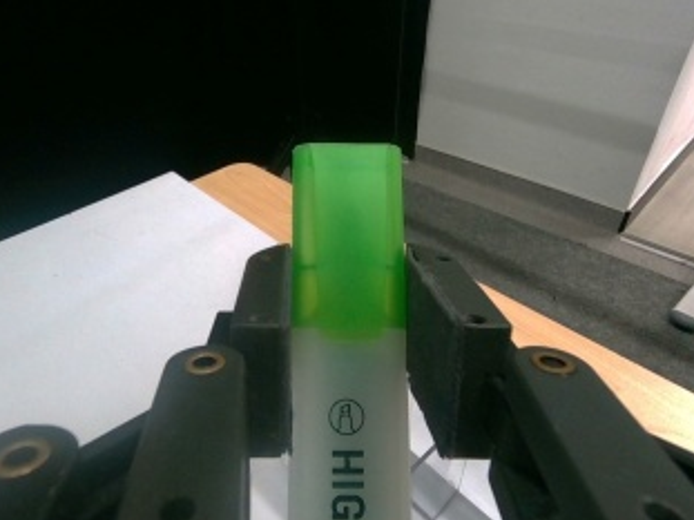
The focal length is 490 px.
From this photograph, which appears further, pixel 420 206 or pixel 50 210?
pixel 420 206

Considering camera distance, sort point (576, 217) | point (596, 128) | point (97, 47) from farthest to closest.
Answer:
1. point (576, 217)
2. point (596, 128)
3. point (97, 47)

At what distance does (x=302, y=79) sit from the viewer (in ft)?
4.579

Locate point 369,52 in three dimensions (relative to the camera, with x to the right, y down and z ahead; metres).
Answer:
(0.058, -0.557, 1.307)

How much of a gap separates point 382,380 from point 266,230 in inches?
15.88

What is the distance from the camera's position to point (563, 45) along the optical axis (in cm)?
137.1

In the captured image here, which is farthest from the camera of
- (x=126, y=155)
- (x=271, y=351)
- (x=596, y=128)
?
(x=596, y=128)

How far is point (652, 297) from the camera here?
1316 millimetres

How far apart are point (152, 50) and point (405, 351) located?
1071 millimetres

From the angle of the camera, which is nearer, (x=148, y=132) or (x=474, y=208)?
(x=148, y=132)

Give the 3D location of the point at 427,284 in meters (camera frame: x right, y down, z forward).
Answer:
(0.014, 0.004, 0.087)

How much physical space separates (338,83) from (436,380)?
143.3 cm

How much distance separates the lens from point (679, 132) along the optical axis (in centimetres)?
159.4

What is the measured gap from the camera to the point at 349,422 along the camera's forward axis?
91 millimetres

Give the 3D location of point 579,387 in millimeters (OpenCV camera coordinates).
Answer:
(31, 17, 68)

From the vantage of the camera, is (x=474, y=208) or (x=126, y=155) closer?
(x=126, y=155)

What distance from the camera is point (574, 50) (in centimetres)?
135.9

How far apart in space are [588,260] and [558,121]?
1.361 ft

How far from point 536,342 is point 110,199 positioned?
1.419 feet

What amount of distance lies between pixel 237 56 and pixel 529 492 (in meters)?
1.259

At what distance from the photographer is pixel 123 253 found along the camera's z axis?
0.425 metres

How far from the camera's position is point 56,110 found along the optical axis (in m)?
0.862

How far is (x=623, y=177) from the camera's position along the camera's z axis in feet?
4.731
